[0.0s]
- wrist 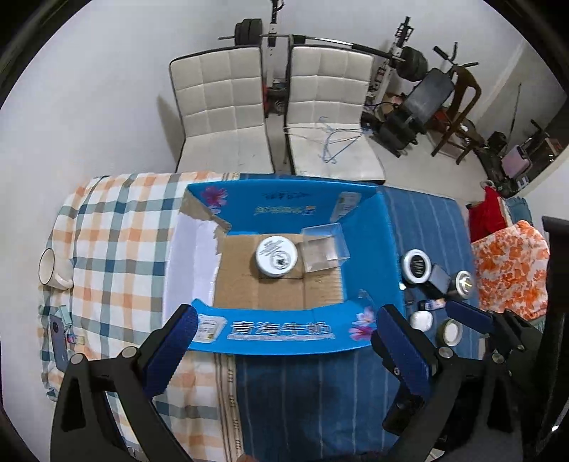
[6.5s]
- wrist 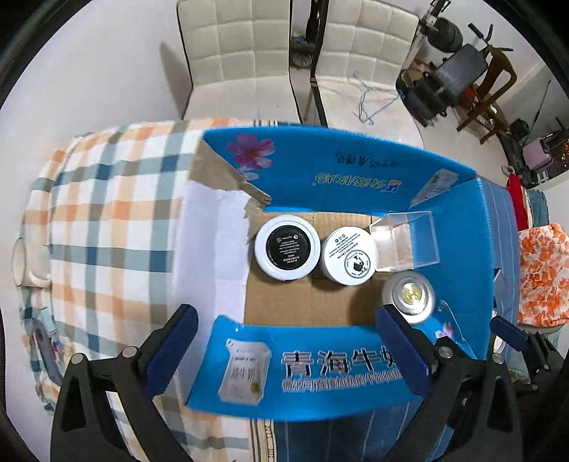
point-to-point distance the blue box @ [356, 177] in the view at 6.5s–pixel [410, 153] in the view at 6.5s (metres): 0.067
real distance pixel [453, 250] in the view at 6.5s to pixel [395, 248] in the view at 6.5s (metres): 0.083
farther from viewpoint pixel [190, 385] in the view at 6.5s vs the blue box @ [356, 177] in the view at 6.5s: blue box @ [356, 177] in the view at 6.5s
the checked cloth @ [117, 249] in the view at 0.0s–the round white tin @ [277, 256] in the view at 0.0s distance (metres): 0.362
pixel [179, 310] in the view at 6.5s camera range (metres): 0.094
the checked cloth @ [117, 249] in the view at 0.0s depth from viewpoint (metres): 0.377
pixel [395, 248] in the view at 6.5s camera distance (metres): 0.272
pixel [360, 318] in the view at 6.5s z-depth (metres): 0.256
